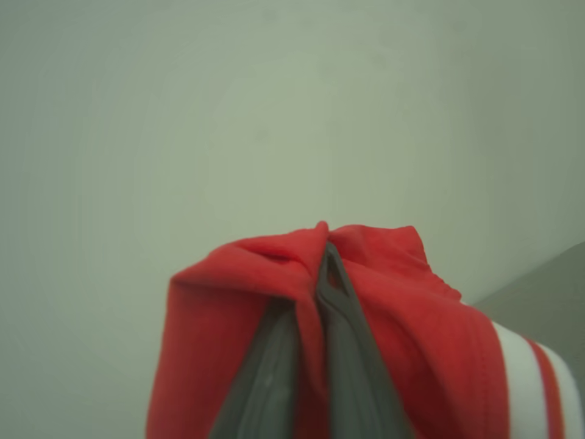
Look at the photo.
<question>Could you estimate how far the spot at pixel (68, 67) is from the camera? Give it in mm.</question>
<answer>Approx. 431 mm</answer>
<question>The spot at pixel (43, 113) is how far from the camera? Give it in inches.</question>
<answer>Approx. 16.8 in</answer>
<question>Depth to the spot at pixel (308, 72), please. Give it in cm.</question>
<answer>Approx. 49.7 cm</answer>
